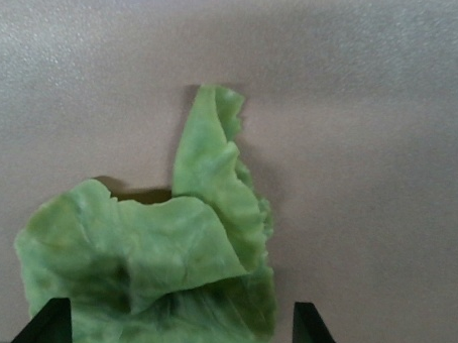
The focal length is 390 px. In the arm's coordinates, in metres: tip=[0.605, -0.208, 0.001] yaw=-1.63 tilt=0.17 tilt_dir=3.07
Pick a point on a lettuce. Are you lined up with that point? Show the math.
Lettuce: at (149, 291)
Spot straight below the gripper: (182, 321)
Gap right in the image ≈ -0.011 m
Gap up in the image ≈ 0.025 m
Image right, in the arm's axes = (cos(yaw), sin(yaw)) = (cos(-1.63), sin(-1.63)) = (-0.059, -0.998)
Image up, in the arm's axes = (-sin(yaw), cos(yaw)) = (0.998, -0.059)
Move = gap right * image right + gap up * image up = -0.011 * (-0.059, -0.998) + 0.025 * (0.998, -0.059) = (0.026, 0.010) m
New position = tip + move = (0.605, -0.208) + (0.026, 0.010) = (0.631, -0.198) m
Distance to move = sqrt(0.026^2 + 0.010^2) = 0.028 m
Lined up (within 0.02 m)? 0.028 >= 0.02, so no
